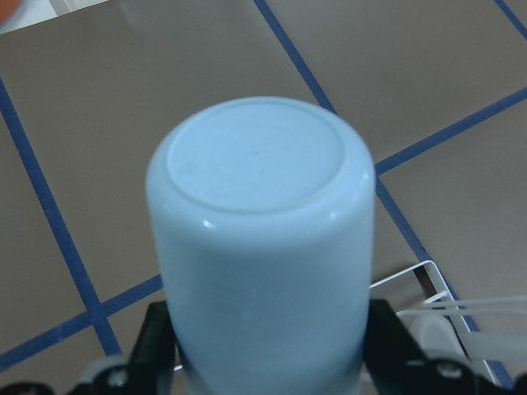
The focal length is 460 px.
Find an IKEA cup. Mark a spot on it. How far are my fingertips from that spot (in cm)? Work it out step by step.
Where the fingertips would meet: at (266, 323), depth ≈ 16.0 cm
IKEA cup: at (262, 216), depth ≈ 9.6 cm
Ahead = object depth - fingertip depth = 9.6 - 16.0 = -6.4 cm
Right of the fingertips ≈ -0.6 cm
Down from the fingertips ≈ -4.5 cm
Distance = √(ahead² + right² + down²) = √((-6.4)² + (-0.6)² + (-4.5)²) = 7.8 cm
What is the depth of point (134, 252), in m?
0.33
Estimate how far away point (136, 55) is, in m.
0.39
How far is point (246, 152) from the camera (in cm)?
10.7
